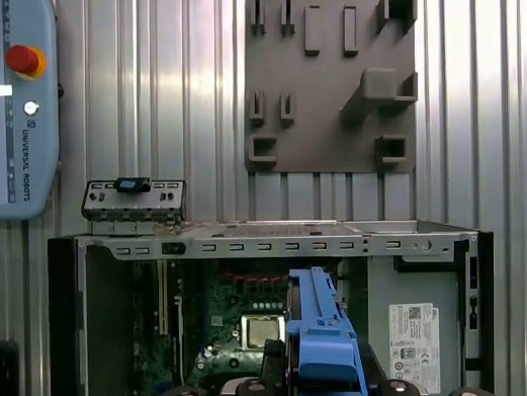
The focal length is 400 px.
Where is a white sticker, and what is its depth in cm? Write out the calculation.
Position in the image: (417, 325)
Opposite edges: (389, 349), (439, 348)
Span in pixels = √((439 − 389)² + (349 − 348)²) = 50 px
Physical span ≈ 4.2 cm
Distance = focal length × physical span ÷ span in pixels = 400 × 4.2 ÷ 50 = 33.6 cm
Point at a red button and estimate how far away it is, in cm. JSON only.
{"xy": [20, 60], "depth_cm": 42.1}
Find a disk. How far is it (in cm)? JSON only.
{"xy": [321, 345], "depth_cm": 12.4}
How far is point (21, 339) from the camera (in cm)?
48.3
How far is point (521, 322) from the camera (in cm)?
50.4
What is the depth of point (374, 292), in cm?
33.6
